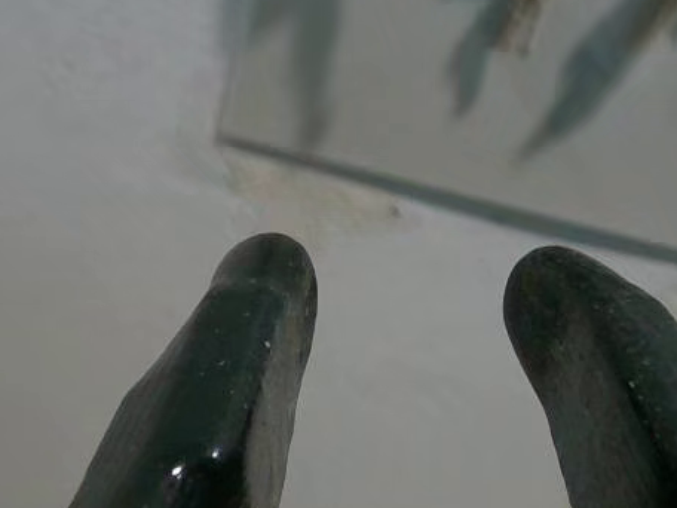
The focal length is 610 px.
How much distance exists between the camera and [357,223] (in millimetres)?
294

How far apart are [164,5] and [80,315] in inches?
6.47

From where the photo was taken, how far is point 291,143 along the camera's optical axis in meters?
0.27

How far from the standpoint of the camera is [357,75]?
0.26m

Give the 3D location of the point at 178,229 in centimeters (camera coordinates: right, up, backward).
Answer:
(-7.7, 1.2, -29.5)

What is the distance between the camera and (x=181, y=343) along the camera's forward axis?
7.0 centimetres

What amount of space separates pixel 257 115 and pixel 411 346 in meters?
0.15

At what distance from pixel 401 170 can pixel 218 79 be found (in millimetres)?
91

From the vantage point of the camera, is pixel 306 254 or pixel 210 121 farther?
pixel 210 121

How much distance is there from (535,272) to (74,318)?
0.28m

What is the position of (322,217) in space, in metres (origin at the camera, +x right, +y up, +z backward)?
(-0.007, 0.018, -0.292)

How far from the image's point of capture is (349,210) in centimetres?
29.0

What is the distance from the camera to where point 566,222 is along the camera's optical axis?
0.960 ft

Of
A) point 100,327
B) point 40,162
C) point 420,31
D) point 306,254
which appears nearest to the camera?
point 306,254

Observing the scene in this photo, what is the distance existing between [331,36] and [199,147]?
0.256 feet

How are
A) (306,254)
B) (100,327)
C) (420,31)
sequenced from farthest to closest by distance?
(100,327) > (420,31) > (306,254)

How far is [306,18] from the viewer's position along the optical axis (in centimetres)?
24.6

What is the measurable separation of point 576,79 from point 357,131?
10.0cm

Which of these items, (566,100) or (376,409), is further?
(376,409)

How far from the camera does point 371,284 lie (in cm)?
31.1

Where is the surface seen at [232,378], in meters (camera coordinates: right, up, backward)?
(-0.011, -0.013, -0.065)

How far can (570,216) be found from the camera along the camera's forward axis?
0.29m

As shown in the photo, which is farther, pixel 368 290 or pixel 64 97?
pixel 368 290
